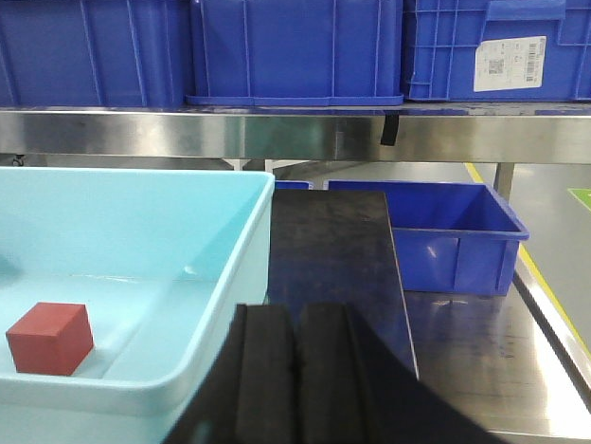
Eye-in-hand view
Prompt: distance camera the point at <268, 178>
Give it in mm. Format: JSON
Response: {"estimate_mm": 374}

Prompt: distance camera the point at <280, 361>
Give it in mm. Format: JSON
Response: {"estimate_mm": 90}

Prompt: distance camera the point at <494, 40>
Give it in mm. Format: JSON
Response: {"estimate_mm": 701}

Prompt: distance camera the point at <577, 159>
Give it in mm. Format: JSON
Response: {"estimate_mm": 557}

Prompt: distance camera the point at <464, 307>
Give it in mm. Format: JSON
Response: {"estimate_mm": 1092}

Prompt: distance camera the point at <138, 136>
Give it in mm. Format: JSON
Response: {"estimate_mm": 614}

